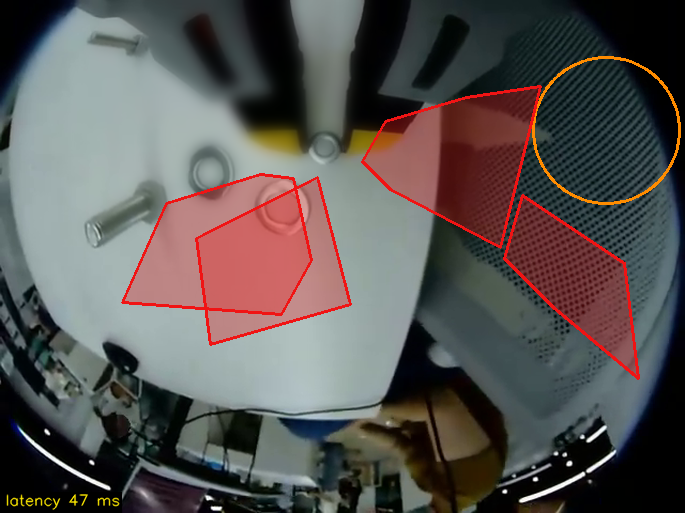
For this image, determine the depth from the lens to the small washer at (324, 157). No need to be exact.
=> 5 inches
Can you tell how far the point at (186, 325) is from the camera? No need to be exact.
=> 7 inches
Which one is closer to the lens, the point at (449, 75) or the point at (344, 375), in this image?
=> the point at (449, 75)
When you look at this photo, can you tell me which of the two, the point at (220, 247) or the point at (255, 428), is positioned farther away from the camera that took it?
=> the point at (255, 428)
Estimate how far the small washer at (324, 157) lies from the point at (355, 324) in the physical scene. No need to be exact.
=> 5 inches
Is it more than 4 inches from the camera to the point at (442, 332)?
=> yes
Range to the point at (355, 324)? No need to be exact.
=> 7 inches
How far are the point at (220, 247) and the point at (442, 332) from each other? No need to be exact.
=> 7 inches
